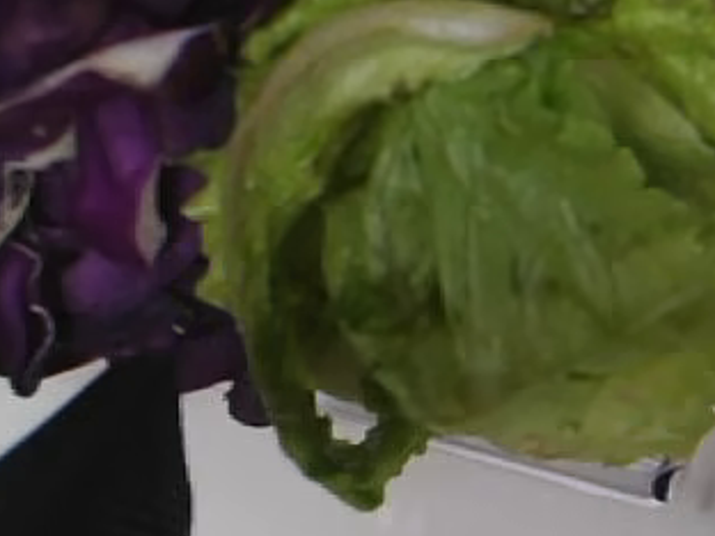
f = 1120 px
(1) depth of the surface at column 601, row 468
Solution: ~20 cm
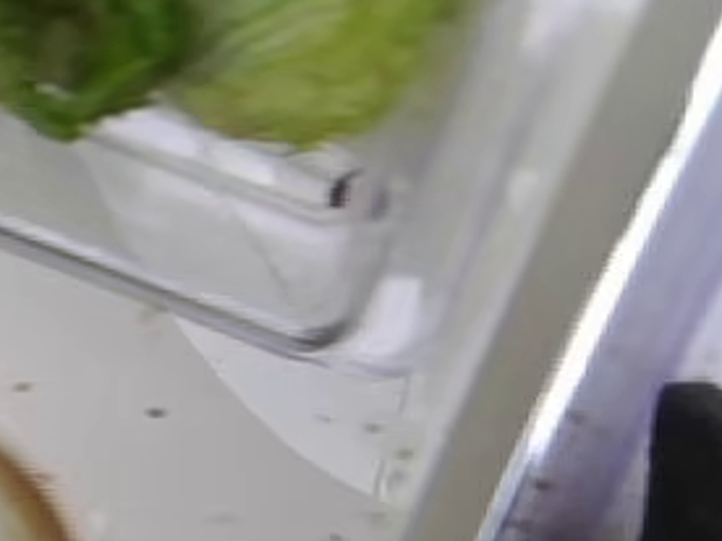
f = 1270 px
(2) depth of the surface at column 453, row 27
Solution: ~20 cm
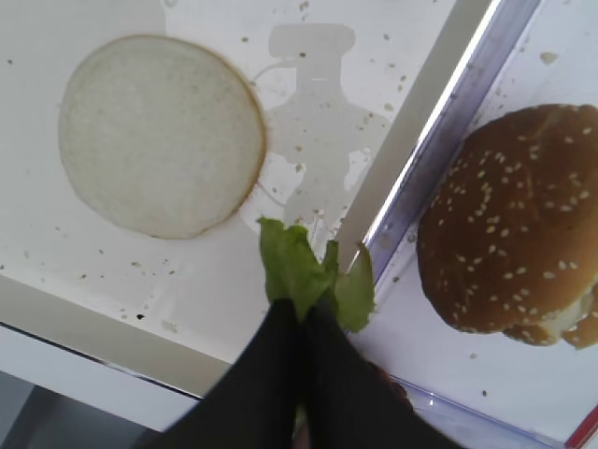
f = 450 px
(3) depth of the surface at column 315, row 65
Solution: ~21 cm
